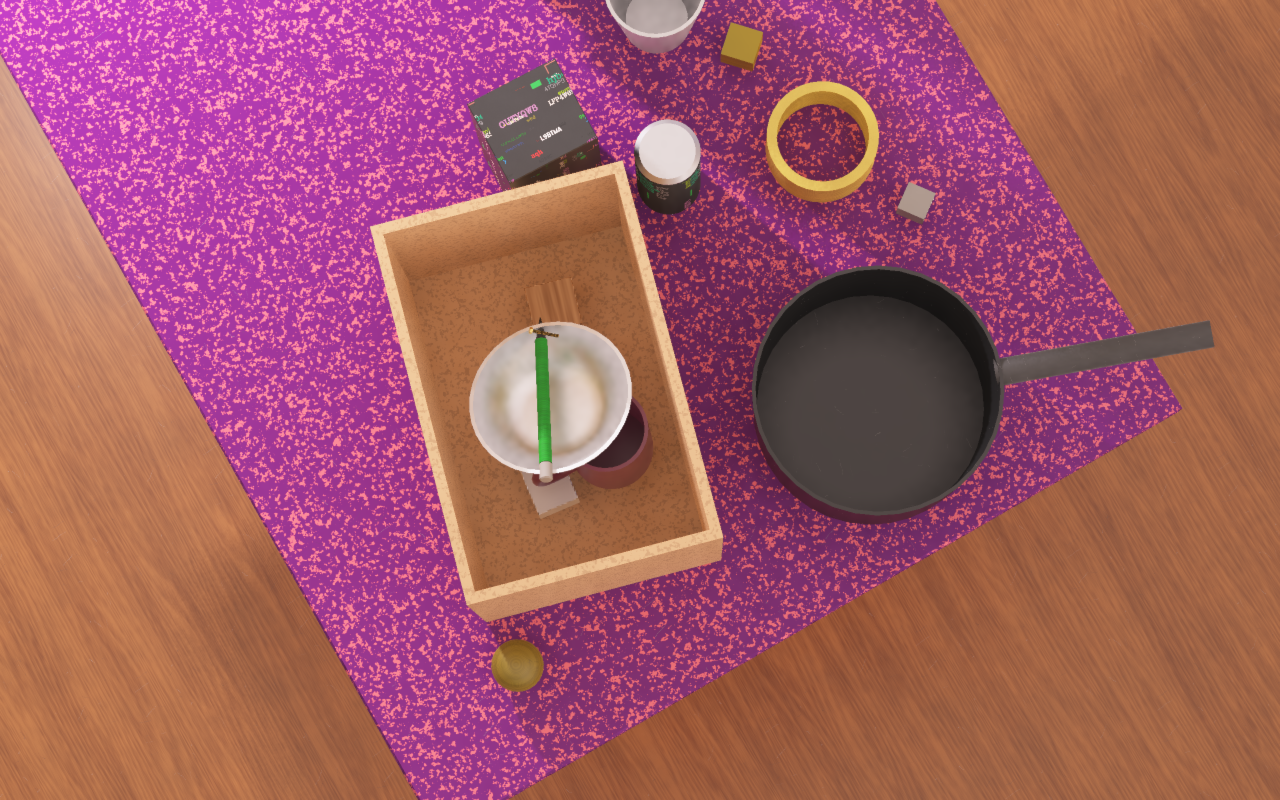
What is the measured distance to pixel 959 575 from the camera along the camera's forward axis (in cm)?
331.1

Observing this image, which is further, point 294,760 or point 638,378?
point 294,760

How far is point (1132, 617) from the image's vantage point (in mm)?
3302

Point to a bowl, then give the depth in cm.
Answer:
[574, 397], 247.6 cm

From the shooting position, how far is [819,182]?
255.6 cm

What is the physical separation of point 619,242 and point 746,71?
0.594 feet

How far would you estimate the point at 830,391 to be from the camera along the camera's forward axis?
2578mm

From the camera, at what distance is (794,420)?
257.5cm

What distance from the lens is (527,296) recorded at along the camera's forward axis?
2.553 metres

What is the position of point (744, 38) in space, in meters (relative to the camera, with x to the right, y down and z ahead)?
(0.087, -0.301, 2.593)

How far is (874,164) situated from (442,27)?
15.06 inches

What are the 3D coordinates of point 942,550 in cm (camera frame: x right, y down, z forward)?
(32.2, 16.0, 331.5)

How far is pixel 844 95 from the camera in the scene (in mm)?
2565

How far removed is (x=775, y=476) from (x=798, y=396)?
69 mm

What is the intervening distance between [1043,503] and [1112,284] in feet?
0.817

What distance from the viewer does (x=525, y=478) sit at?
2.538m

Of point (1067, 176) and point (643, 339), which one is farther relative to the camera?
point (1067, 176)

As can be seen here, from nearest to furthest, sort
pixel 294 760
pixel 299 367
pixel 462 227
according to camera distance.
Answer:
pixel 462 227, pixel 299 367, pixel 294 760
